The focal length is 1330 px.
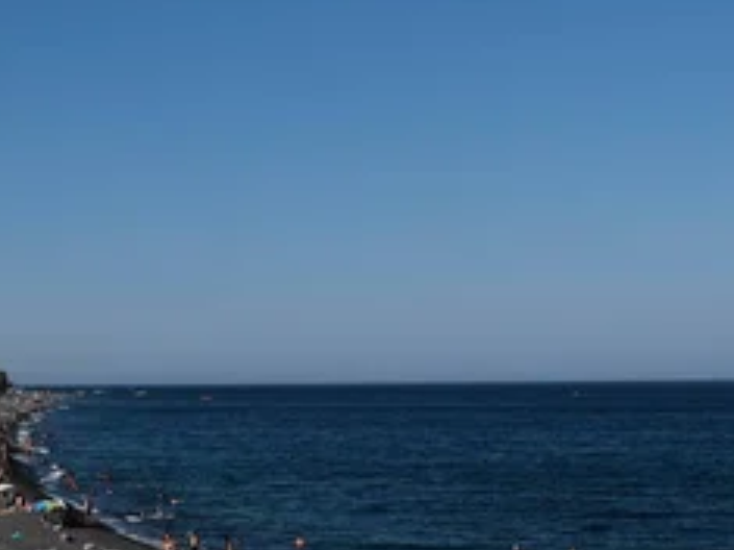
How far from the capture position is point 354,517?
5937 cm

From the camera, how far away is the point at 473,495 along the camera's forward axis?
231 feet

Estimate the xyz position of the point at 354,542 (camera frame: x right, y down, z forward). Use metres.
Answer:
(-0.57, 10.02, 50.84)

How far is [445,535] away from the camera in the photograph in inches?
2093

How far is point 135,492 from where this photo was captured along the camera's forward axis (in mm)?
73593

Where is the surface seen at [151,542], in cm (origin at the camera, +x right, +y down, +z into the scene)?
(-821, 1020, 5038)

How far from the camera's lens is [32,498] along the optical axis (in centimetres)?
6350

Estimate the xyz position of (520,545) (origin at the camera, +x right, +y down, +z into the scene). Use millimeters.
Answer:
(5364, 9778, 50069)

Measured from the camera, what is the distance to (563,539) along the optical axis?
52.1 m

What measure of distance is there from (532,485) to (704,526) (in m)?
19.3

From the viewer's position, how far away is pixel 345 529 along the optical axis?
54.7m

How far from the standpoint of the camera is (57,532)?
49331 millimetres

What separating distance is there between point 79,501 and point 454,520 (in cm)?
1961

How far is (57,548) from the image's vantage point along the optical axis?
4517 centimetres
